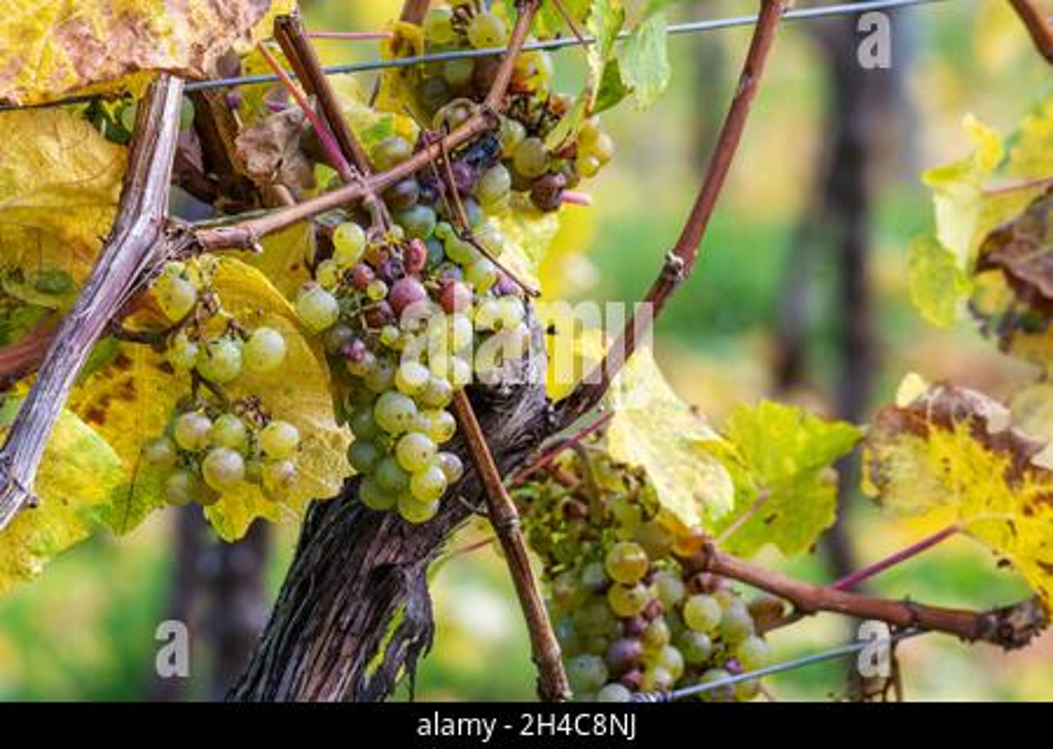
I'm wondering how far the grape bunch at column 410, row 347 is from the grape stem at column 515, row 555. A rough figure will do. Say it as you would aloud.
Twelve centimetres
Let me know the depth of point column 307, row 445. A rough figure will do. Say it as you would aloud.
Ninety centimetres
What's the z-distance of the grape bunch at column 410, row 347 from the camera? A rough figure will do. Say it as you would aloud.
Eighty-seven centimetres
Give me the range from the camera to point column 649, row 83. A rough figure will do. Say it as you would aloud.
Ninety centimetres
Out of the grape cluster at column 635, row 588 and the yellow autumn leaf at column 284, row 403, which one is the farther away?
The grape cluster
